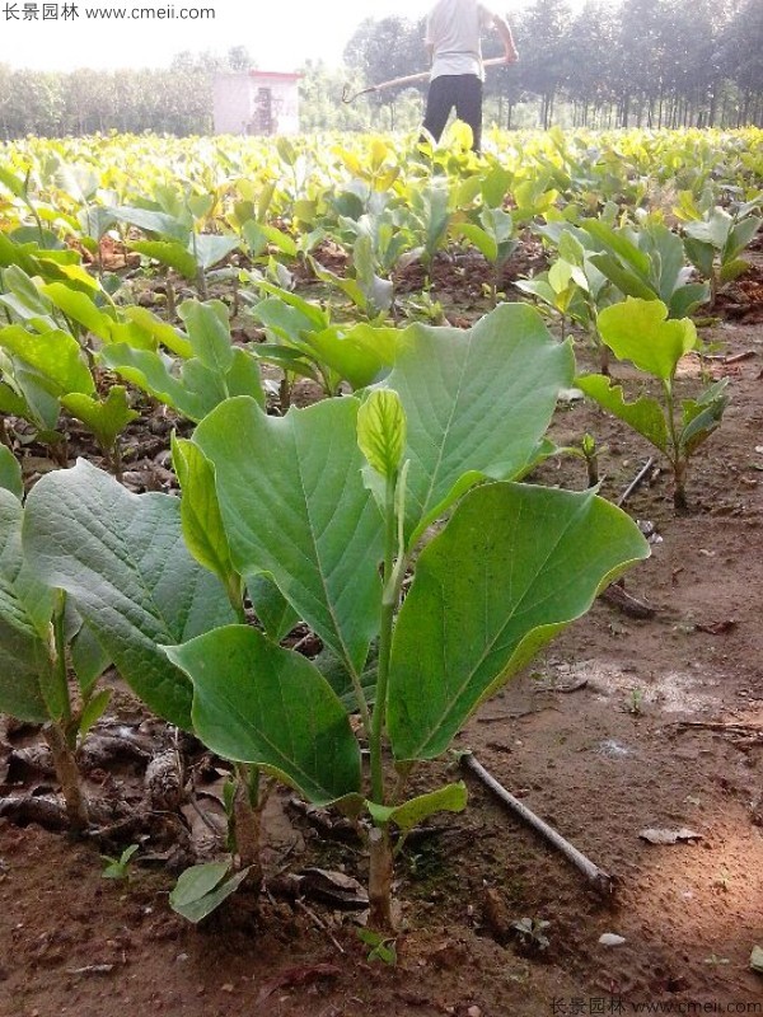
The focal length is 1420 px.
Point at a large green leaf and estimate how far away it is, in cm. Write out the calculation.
Position in the image: (300, 512)
Opposite edges: (244, 398), (364, 660)
Span in the image = sqrt((364 - 244)**2 + (660 - 398)**2) = 288 px
Physical span ~ 13.4 cm
Depth = focal length * physical span / span in the image = 1420 * 13.4 / 288 = 66.1 cm
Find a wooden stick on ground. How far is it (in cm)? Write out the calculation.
Position in the image: (542, 828)
Opposite edges: (462, 755), (613, 891)
Span in the image = sqrt((613 - 462)**2 + (891 - 755)**2) = 203 px
Physical span ~ 10.2 cm
Depth = focal length * physical span / span in the image = 1420 * 10.2 / 203 = 71.3 cm
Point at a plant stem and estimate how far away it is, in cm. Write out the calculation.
Position in the image: (384, 642)
Opposite edges: (377, 802), (392, 477)
Span in the image = sqrt((392 - 377)**2 + (802 - 477)**2) = 325 px
Physical span ~ 14.1 cm
Depth = focal length * physical span / span in the image = 1420 * 14.1 / 325 = 61.6 cm
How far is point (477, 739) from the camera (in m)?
0.823
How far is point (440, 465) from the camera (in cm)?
66.9
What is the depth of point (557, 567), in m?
0.620
